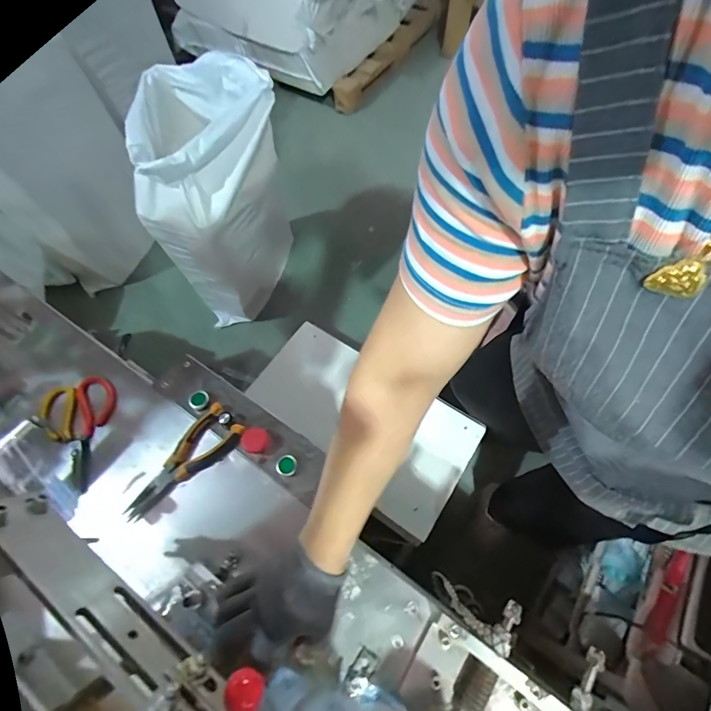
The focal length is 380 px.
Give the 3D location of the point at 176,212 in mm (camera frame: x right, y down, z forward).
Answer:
(-437, -350, 931)

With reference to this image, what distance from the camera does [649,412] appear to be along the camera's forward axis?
232 millimetres

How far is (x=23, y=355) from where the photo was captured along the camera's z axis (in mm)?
629

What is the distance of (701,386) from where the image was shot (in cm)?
20.5

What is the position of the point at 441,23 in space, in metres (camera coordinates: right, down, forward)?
(0.482, -1.864, 2.138)

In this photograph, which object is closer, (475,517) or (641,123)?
(641,123)

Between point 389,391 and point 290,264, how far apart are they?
4.347ft

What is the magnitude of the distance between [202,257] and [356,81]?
1.416m

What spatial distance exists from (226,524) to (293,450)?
0.134m

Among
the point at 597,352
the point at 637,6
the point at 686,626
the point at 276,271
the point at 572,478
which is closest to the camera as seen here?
the point at 637,6

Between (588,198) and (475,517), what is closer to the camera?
(588,198)

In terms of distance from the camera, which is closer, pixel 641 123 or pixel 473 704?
pixel 641 123

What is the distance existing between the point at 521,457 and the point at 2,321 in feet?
4.082

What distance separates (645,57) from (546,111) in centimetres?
3.5

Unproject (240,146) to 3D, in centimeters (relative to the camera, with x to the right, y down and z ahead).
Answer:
(-28.8, -52.4, 95.5)

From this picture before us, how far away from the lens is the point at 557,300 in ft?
0.720

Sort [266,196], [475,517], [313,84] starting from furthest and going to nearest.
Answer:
[313,84] → [266,196] → [475,517]

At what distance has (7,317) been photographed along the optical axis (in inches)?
23.99

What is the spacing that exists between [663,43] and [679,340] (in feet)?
0.454

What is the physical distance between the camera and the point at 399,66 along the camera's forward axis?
2.021 meters

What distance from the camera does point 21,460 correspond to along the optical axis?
1.559 feet

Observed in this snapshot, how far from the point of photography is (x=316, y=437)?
1.003 metres

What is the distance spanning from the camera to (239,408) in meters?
0.603
